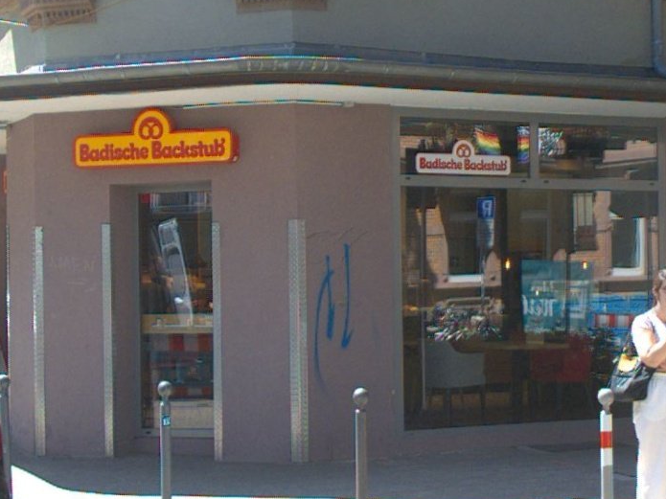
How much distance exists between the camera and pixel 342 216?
1377 centimetres

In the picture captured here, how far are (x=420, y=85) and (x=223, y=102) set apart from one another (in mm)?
1681

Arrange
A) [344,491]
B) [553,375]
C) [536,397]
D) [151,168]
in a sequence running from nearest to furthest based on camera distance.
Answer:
[344,491], [151,168], [553,375], [536,397]

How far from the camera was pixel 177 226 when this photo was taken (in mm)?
21768

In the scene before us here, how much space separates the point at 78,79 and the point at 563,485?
5899 millimetres

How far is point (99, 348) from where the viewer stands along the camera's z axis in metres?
14.2

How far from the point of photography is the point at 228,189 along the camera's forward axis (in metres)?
13.8

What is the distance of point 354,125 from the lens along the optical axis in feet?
45.3

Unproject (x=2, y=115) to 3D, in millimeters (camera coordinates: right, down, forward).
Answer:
(-2929, -1129, 13834)

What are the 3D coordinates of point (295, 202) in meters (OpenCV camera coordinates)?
(-0.32, -0.39, 13.53)

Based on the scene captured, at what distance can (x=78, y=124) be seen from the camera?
14343mm

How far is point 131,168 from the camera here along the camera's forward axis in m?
14.0

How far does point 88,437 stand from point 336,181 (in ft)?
10.6

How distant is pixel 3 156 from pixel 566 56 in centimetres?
671

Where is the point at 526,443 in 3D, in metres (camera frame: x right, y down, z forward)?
(1.80, 1.73, 14.31)

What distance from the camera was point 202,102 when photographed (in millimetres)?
13084

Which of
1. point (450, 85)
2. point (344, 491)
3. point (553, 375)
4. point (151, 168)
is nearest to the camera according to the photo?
point (344, 491)

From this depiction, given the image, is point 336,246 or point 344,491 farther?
point 336,246

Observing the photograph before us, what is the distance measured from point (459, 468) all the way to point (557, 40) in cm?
434

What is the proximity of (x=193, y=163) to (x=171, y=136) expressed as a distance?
0.31 meters

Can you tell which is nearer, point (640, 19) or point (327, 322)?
point (327, 322)

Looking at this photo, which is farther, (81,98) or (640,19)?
(640,19)

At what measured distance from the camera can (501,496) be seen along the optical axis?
11357 millimetres
